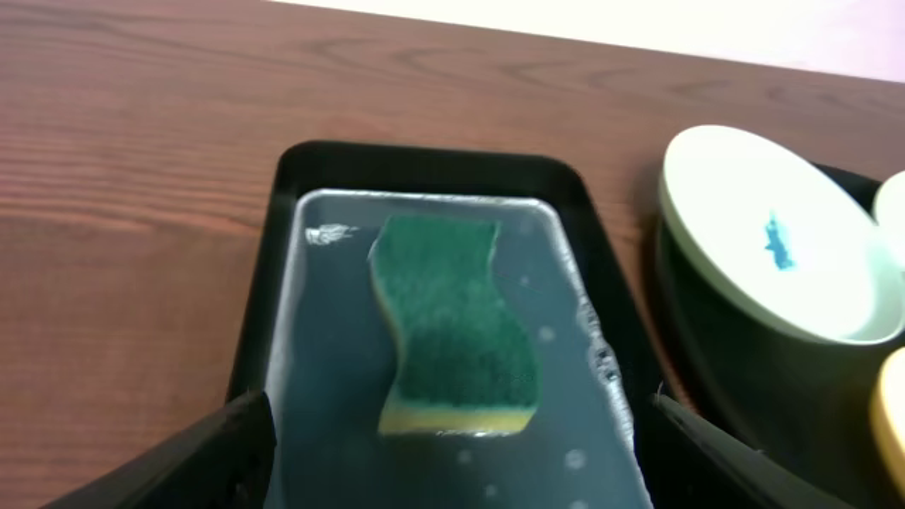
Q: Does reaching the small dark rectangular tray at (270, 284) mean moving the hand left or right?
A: Left.
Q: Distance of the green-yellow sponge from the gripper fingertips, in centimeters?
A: 12.5 cm.
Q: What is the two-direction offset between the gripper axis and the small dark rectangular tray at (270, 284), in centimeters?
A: 9.6 cm left and 4.6 cm down.
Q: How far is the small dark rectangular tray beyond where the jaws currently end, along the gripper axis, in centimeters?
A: 13.6 cm.
